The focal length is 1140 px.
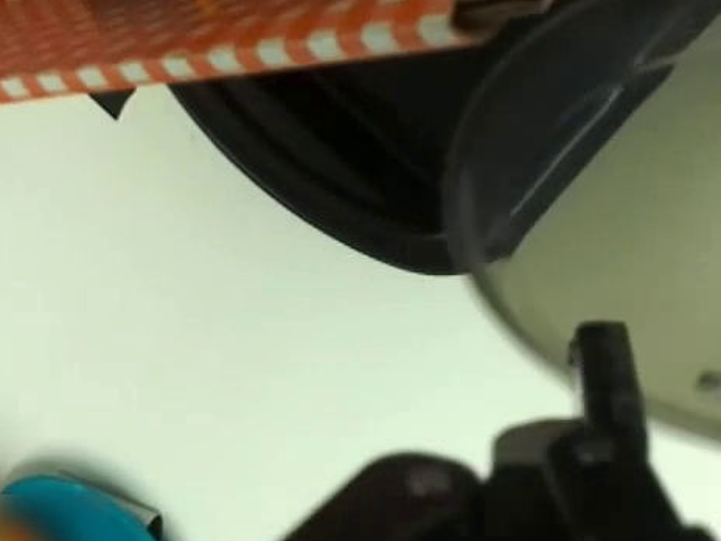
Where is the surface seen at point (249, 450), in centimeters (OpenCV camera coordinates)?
(-4.0, 6.6, 42.9)

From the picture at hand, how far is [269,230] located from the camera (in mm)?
389

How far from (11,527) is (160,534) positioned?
5.9cm

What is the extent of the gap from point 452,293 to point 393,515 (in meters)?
0.252

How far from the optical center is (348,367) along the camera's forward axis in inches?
15.55

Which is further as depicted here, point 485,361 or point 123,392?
point 123,392

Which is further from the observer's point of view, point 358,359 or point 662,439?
point 358,359

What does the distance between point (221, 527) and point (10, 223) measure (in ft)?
0.456

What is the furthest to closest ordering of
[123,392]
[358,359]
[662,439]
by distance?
[123,392]
[358,359]
[662,439]

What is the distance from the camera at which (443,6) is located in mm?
177

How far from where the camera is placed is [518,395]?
368 mm

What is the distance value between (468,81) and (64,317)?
19.5cm

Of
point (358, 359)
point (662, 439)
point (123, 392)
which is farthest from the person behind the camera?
point (123, 392)

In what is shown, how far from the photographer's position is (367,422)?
40.0 cm

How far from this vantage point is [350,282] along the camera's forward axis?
382mm

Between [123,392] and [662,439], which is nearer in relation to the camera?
[662,439]

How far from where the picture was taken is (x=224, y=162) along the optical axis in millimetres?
387

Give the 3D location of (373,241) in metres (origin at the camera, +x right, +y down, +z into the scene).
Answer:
(0.004, -0.009, 0.337)

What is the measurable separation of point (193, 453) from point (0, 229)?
0.110 meters

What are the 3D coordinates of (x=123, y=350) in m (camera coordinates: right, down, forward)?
(-0.086, 0.030, 0.440)

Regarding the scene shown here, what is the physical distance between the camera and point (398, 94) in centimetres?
34.8

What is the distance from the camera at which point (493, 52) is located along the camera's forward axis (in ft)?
1.077

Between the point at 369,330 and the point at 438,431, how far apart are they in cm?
4.2
